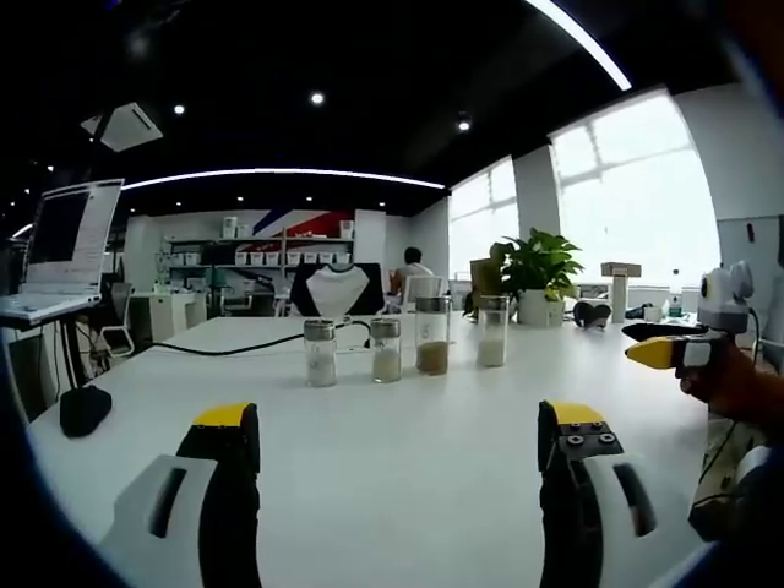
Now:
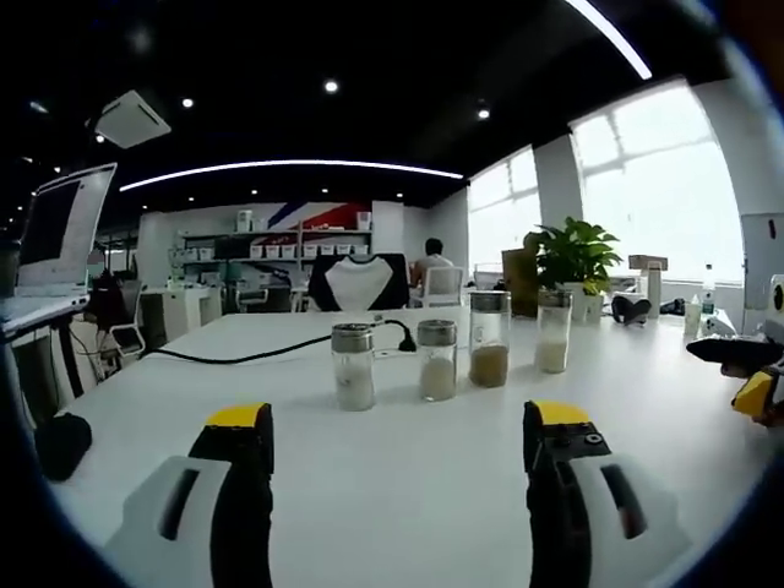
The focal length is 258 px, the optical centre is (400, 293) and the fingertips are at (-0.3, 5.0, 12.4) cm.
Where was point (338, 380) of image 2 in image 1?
[309, 364]
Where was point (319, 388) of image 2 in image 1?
[294, 374]
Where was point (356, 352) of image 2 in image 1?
[322, 340]
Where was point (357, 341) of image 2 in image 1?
[322, 331]
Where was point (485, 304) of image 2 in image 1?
[427, 306]
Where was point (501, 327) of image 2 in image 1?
[445, 326]
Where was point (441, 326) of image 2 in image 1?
[388, 322]
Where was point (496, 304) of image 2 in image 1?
[435, 306]
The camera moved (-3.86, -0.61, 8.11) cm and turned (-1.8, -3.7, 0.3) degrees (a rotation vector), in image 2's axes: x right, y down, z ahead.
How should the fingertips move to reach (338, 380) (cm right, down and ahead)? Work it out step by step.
Match in image 1: (309, 364)
Lens distortion: small
With the camera's turn undone = (309, 364) rotated by (1.8, 3.7, -0.3) degrees = (328, 354)
Shift in y = 354 - 380 = -26 px
Pixels from centre = 354 - 293 = 61 px
Depth = (focal length · move down - pixels from centre · move ahead) / shift = (258 · (-0.61) - 61 · 8.11) / (-26) = (-157.38 - 494.71) / (-26) = -652.09 / (-26) = 25.1 cm
Right of the camera ≈ -6.4 cm
Down from the camera ≈ 9.0 cm
Offset = (right, down, depth) - fingertips = (-6.4, 9.0, 25.1) - (-0.3, 5.0, 12.4) = (-6.1, 4.0, 12.7) cm
Would the fingertips close on that exact spot? no
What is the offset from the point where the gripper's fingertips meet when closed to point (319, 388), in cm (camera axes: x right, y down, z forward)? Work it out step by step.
Match in image 1: (294, 374)
Lens distortion: small
With the camera's turn undone = (294, 374) rotated by (1.8, 3.7, -0.3) degrees = (314, 364)
Shift in y = 364 - 388 = -24 px
Pixels from centre = 364 - 293 = 71 px
Depth = (focal length · move down - pixels from centre · move ahead) / shift = (258 · (-0.61) - 71 · 8.11) / (-24) = (-157.38 - 575.81) / (-24) = -733.19 / (-24) = 30.5 cm
Right of the camera ≈ -10.6 cm
Down from the camera ≈ 12.4 cm
Offset = (right, down, depth) - fingertips = (-10.6, 12.4, 30.5) - (-0.3, 5.0, 12.4) = (-10.3, 7.4, 18.1) cm
Would the fingertips close on that exact spot? no
